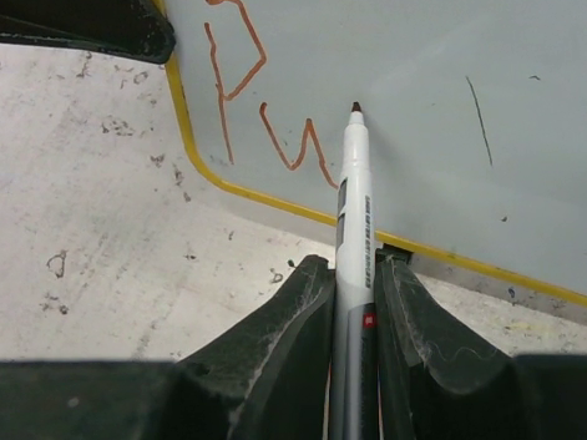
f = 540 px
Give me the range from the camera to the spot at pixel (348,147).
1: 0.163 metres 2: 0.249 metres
1

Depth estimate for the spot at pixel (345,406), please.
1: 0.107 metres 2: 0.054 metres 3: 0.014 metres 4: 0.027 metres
1

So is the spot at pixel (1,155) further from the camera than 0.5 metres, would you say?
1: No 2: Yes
1

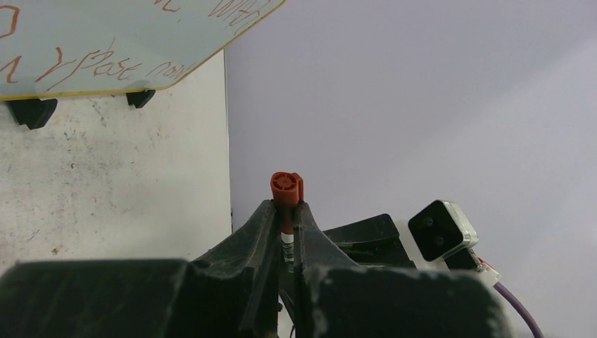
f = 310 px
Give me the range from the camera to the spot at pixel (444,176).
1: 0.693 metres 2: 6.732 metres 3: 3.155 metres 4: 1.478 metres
1

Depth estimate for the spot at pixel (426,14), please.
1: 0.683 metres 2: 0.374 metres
1

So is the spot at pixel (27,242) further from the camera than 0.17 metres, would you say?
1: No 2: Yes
2

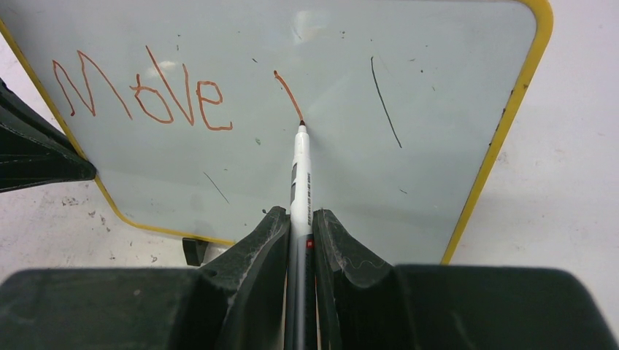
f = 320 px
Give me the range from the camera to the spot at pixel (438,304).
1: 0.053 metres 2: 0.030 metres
2

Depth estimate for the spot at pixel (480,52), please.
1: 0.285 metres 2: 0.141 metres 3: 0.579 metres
2

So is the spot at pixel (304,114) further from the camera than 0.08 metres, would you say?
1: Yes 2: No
1

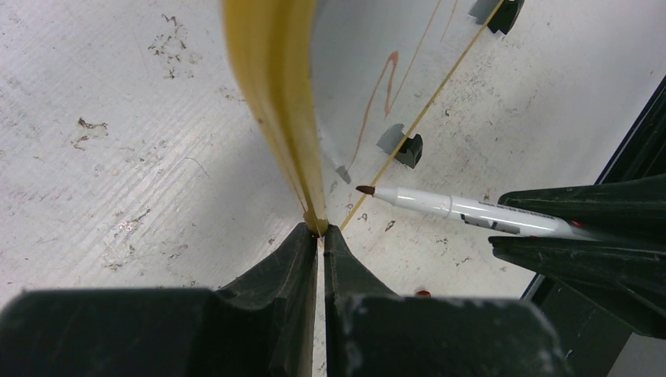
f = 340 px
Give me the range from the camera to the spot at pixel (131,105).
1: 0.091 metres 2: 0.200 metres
2

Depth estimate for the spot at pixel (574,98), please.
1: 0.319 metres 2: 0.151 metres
1

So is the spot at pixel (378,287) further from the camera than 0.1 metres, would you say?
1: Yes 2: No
2

